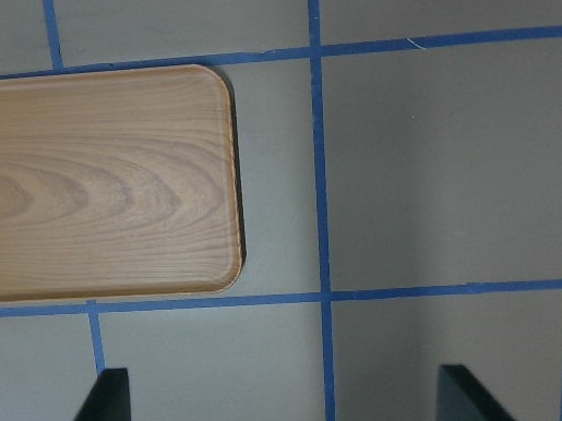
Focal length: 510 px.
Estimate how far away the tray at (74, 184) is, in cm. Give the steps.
True span ≈ 22.3 cm
Edge pixels: (69, 76), (86, 295)
Span in pixels = sqrt((86 - 69)^2 + (295 - 76)^2) = 220 px
Depth = focal length * true span / span in pixels = 510 * 22.3 / 220 = 51.7 cm
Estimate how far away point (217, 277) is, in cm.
51.7
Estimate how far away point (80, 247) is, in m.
0.519
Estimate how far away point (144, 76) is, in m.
0.479
